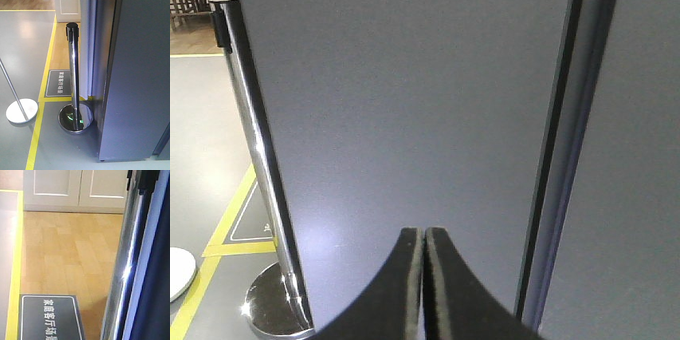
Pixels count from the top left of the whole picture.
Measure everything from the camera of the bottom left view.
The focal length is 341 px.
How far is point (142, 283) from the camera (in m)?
1.27
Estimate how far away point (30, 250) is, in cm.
232.4
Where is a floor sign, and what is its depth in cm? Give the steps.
Location: (51, 321)
Edges: (19, 322), (80, 322)
Span in pixels = 80 - 19 = 61 px
Physical span ~ 29.6 cm
Depth = focal length * physical span / span in pixels = 341 * 29.6 / 61 = 165.5 cm
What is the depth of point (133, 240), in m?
0.90
